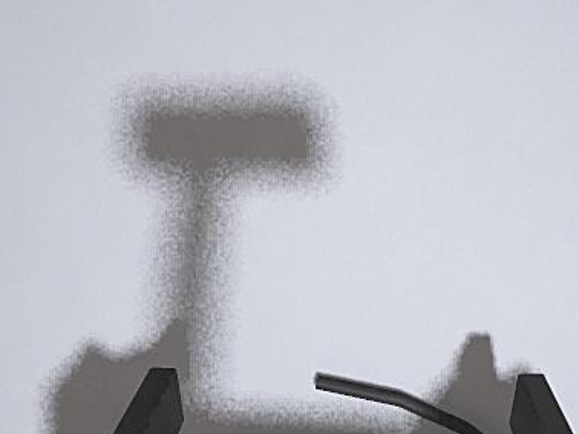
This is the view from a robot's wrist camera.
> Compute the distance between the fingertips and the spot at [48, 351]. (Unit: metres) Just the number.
0.102
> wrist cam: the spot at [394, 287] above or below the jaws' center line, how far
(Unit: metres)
0.009 up
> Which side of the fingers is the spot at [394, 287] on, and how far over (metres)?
0.014 to the right
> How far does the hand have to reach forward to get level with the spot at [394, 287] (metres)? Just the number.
0.039
